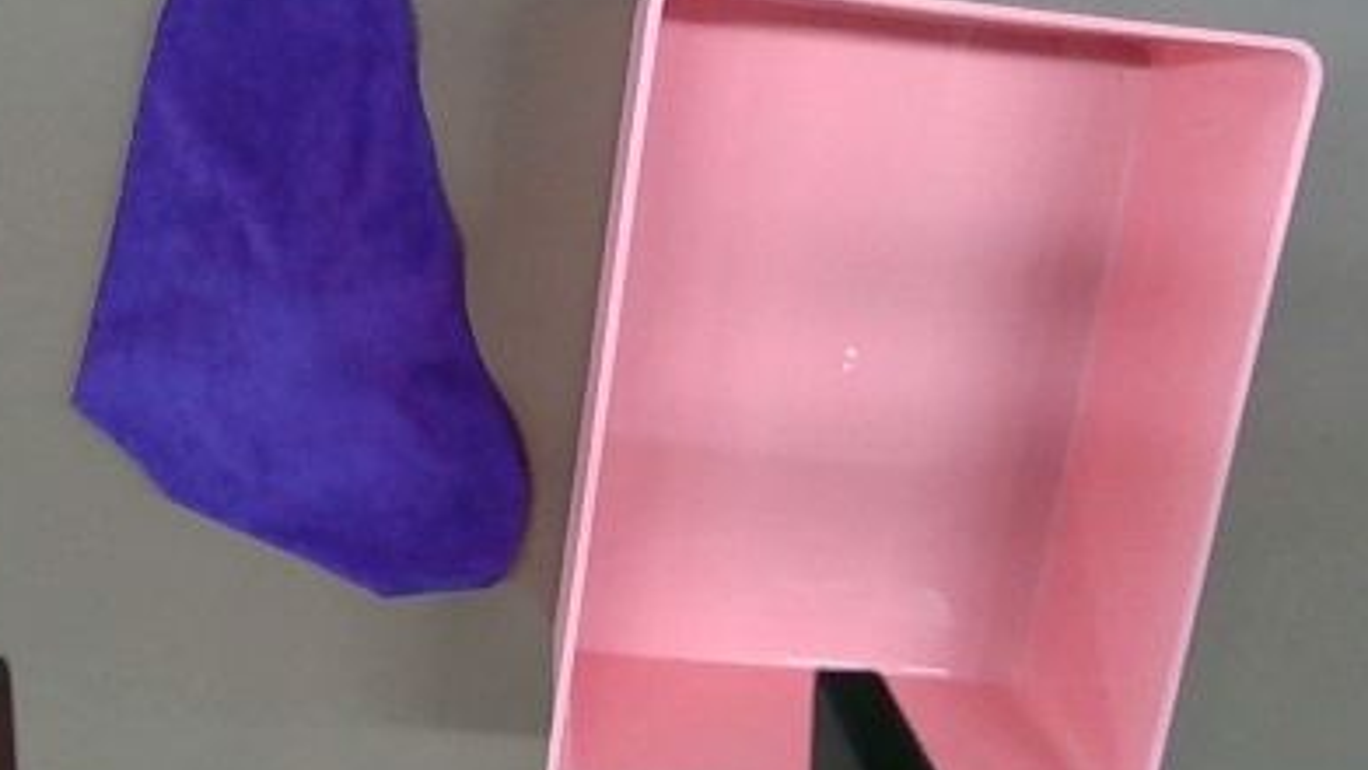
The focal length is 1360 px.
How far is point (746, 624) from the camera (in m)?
0.608
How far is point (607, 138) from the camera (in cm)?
56.4
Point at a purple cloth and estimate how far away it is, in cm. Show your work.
Position in the image: (302, 274)
Edge pixels: (84, 339), (461, 245)
Span in pixels = √((461 - 84)² + (339 - 245)²) = 389 px
Real span ≈ 16.4 cm
Depth = focal length × real span / span in pixels = 1360 × 16.4 / 389 = 57.3 cm
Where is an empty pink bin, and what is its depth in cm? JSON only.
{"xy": [596, 411], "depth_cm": 50.3}
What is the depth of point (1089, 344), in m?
0.588
